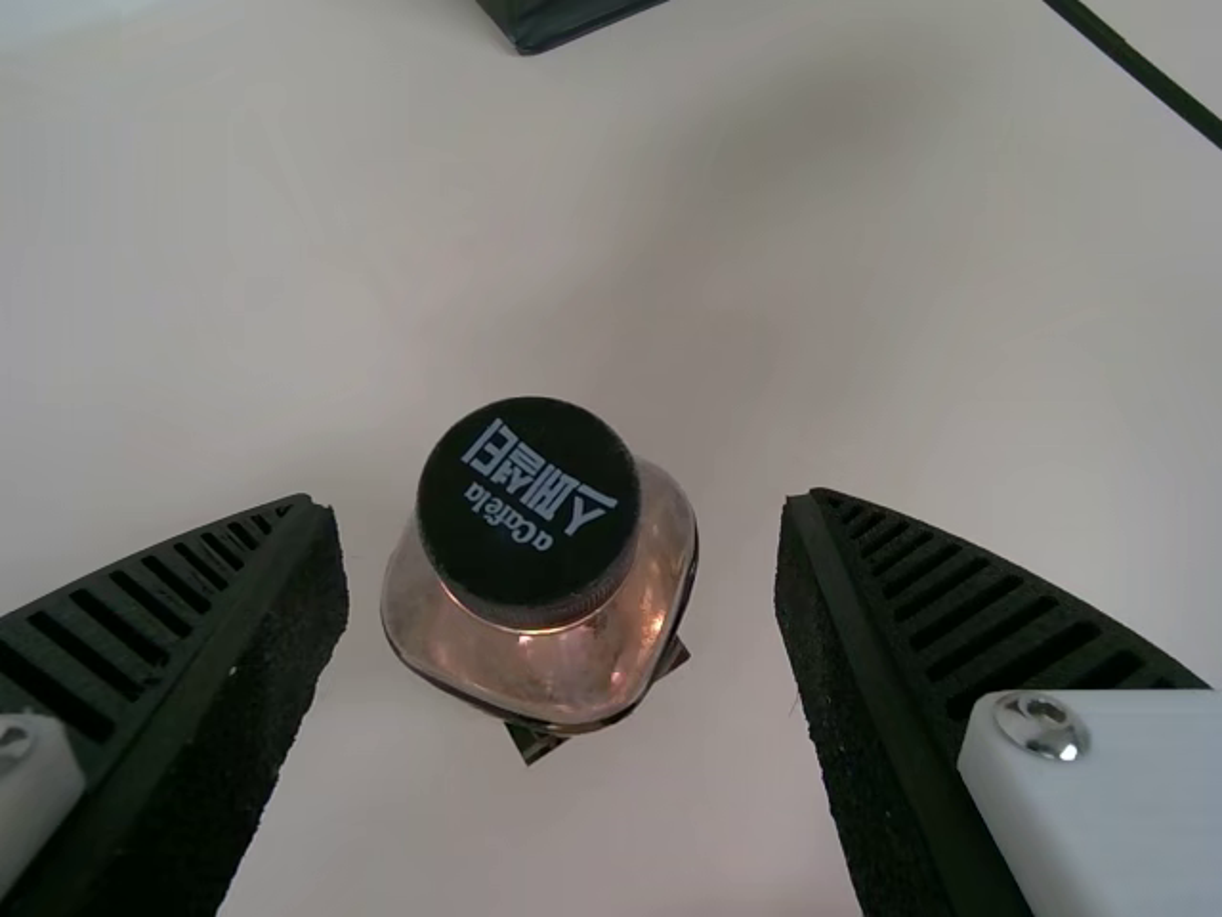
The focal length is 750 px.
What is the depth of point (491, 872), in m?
0.252
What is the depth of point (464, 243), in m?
0.345
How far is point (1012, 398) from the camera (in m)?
0.328
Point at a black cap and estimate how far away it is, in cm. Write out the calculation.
Location: (527, 497)
Opposite edges: (417, 513), (638, 513)
Apparent size = 638 - 417 = 221 px
Real size ≈ 3.6 cm
Depth = focal length × real size / apparent size = 750 × 3.6 / 221 = 12.2 cm
